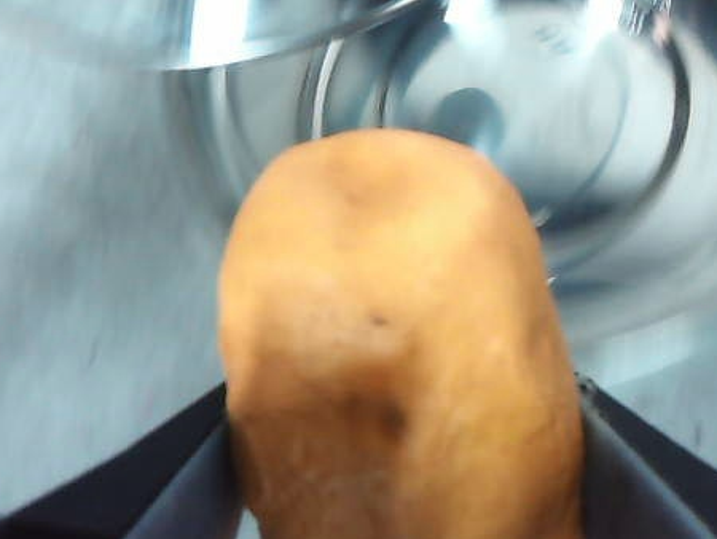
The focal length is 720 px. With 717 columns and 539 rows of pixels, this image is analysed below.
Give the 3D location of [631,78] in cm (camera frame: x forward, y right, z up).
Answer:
(31.7, 12.4, 8.7)

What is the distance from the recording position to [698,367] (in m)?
0.302

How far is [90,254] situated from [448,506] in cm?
36.0

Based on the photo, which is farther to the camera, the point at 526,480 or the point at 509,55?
the point at 509,55

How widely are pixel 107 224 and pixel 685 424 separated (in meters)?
0.313

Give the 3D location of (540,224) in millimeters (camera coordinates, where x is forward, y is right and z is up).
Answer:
(320, 83, 21)

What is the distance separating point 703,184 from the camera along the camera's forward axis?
305mm

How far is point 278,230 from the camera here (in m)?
0.099

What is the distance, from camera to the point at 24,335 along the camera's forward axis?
1.353 ft

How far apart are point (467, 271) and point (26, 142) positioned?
1.346 feet

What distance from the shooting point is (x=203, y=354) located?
1.238ft

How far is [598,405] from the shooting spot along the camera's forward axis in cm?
11.4

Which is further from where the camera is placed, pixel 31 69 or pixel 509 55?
pixel 31 69

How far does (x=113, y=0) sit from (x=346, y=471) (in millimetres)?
423

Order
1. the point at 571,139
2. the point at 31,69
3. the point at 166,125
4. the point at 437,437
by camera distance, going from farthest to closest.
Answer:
the point at 31,69, the point at 166,125, the point at 571,139, the point at 437,437

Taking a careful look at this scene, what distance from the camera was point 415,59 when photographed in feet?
1.149

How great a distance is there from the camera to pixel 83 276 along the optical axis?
409 millimetres

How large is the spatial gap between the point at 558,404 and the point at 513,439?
1.3 centimetres

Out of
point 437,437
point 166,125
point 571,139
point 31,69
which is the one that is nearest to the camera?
point 437,437

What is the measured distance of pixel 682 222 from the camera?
12.04 inches

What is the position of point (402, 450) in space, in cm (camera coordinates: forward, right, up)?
(8.9, 0.5, -2.2)

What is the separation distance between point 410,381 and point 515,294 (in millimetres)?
21

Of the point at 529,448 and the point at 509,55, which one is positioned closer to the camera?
the point at 529,448
